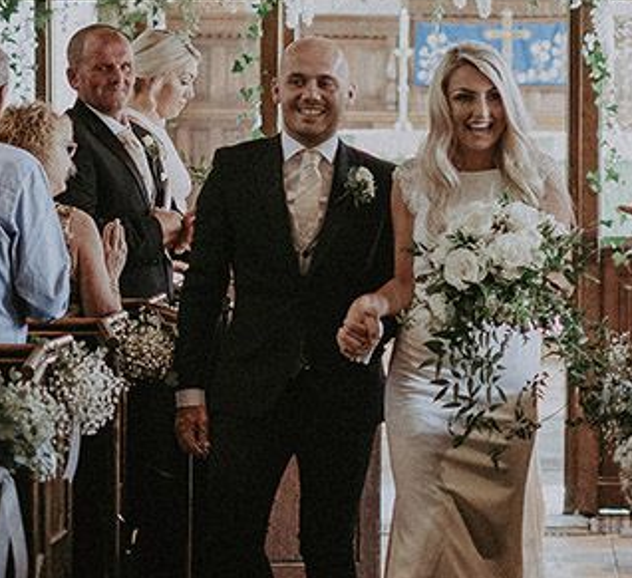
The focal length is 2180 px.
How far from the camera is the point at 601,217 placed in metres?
9.19

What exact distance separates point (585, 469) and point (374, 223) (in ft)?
13.4

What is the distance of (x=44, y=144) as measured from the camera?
18.7 ft

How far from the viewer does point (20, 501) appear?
4.54 meters

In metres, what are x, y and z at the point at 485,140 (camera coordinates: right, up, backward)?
(0.42, 0.37, -5.44)

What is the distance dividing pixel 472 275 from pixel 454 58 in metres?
0.62

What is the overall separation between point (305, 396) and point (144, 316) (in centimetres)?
66

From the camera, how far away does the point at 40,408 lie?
4329 millimetres

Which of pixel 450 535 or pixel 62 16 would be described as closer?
pixel 450 535

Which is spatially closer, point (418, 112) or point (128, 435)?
point (128, 435)

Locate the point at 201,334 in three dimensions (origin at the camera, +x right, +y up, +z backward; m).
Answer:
(-0.30, -0.12, -5.66)

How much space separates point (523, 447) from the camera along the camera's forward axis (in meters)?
5.51

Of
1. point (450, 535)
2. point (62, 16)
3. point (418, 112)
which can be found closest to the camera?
point (450, 535)

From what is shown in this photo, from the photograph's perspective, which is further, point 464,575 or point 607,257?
point 607,257

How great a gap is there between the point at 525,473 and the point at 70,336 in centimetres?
121

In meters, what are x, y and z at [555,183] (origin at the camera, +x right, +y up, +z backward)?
(0.61, 0.27, -5.55)

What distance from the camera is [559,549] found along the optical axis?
28.8ft

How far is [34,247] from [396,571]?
1.24 m

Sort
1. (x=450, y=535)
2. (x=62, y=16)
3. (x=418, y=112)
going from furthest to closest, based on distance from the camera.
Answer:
(x=418, y=112)
(x=62, y=16)
(x=450, y=535)

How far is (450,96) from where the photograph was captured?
544 cm

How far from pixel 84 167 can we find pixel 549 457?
18.7 feet

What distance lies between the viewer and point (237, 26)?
360 inches

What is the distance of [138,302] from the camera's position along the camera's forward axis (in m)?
6.33
